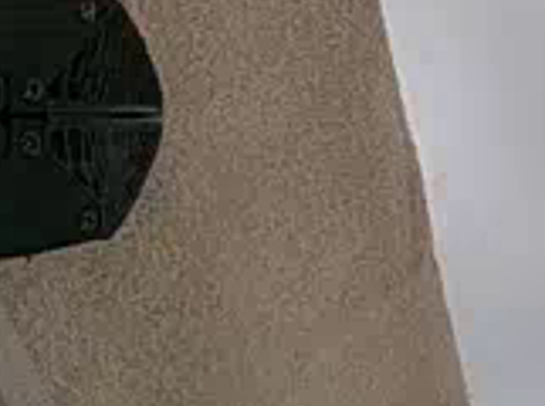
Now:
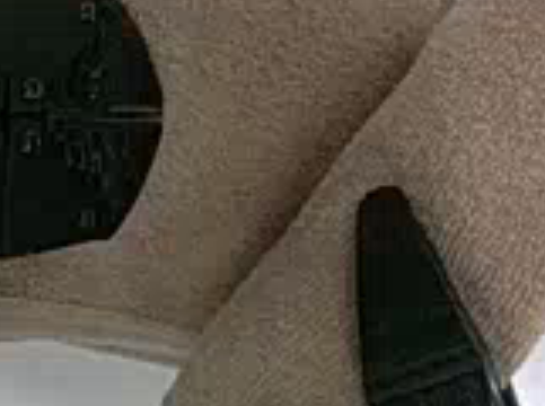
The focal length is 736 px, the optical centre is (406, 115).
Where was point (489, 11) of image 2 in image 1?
moved
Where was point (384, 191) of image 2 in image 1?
moved
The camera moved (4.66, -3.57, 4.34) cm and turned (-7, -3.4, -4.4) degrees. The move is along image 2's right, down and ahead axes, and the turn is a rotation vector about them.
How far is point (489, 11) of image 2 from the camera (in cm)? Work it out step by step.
Match in image 1: it moved, so can't triangulate
Depth by eye ≈ 19.5 cm
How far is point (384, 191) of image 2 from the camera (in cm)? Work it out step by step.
Match in image 1: it moved, so can't triangulate
Depth by eye ≈ 18.1 cm
